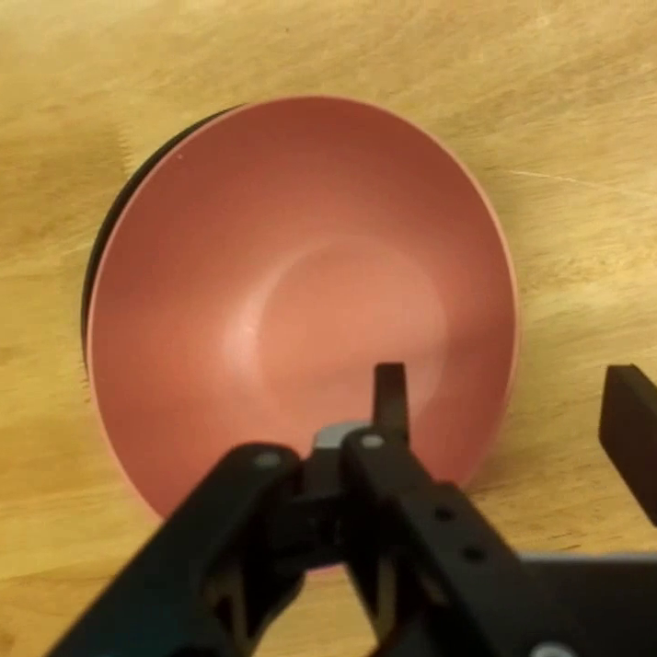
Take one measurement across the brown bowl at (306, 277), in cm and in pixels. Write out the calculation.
Physical size ~ 16.8 cm
Edge pixels: (83, 322), (513, 276)
Size in the image = sqrt((513 - 83)**2 + (322 - 276)**2) = 432 px
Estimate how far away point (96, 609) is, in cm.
8.4
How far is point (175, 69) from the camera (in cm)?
32.9
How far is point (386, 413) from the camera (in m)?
0.138
